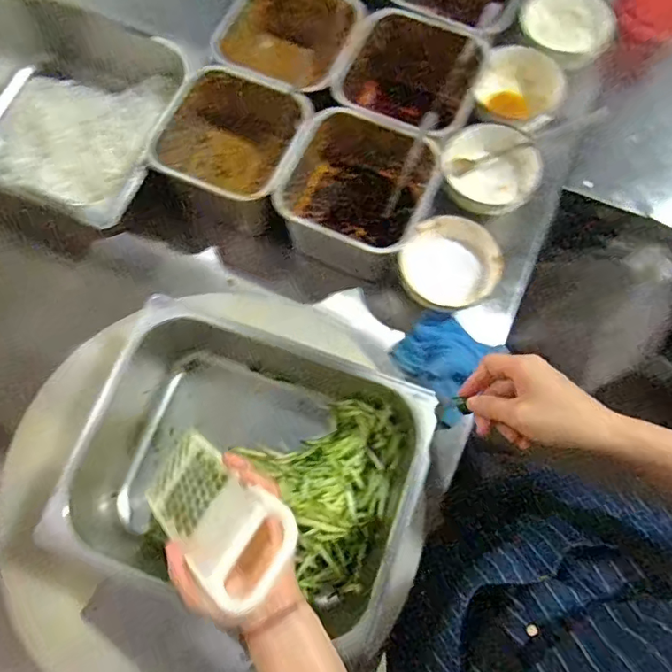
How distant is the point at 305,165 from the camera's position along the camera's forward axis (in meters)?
0.654

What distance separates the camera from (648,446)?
0.399 metres

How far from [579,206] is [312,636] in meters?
0.647

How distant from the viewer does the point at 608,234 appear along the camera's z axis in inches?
29.58

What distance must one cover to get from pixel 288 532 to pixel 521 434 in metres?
0.210

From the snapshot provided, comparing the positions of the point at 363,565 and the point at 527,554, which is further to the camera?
the point at 363,565

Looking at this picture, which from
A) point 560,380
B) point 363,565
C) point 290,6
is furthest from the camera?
point 290,6

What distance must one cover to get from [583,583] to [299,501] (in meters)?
0.260

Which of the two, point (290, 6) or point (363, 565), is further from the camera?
point (290, 6)

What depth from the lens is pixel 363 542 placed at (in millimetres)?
534

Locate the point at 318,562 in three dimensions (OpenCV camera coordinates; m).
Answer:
(-0.019, 0.238, 0.547)

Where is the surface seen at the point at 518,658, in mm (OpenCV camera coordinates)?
(138, 245, 401)

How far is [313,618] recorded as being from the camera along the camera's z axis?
1.305 ft

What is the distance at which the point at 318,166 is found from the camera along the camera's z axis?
25.85 inches

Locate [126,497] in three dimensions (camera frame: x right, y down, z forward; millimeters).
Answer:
(-229, 176, 562)

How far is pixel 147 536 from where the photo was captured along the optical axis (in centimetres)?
56.4

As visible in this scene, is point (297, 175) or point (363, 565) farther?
point (297, 175)

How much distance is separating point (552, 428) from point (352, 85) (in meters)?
0.541

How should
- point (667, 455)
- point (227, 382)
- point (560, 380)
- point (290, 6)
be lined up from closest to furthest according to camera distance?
point (667, 455) → point (560, 380) → point (227, 382) → point (290, 6)

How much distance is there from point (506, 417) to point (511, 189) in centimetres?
34.6

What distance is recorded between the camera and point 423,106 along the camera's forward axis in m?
0.721

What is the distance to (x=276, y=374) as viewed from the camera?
619mm

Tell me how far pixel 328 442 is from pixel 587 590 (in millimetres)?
274
